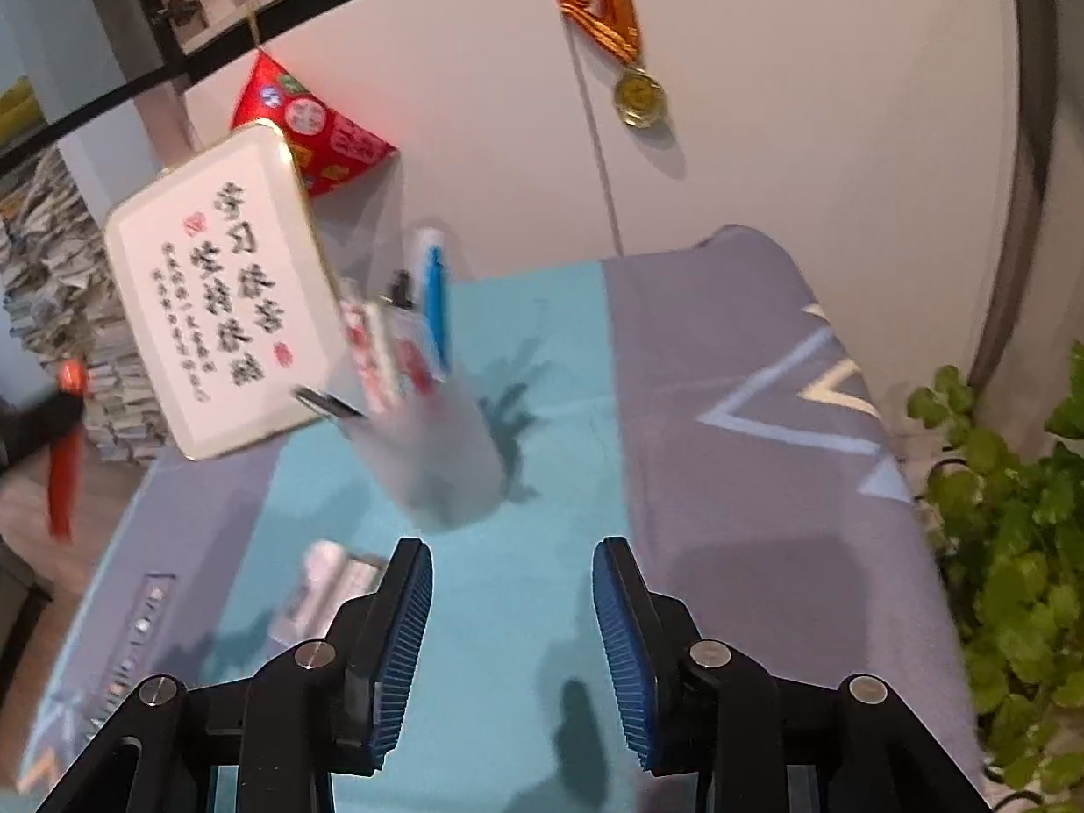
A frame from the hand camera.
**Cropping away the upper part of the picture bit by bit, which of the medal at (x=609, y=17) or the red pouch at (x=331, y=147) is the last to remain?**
The red pouch

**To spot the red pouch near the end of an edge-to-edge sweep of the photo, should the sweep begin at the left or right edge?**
Right

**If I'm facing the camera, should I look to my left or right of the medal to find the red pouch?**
Right

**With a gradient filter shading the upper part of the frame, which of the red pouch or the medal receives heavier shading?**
The medal

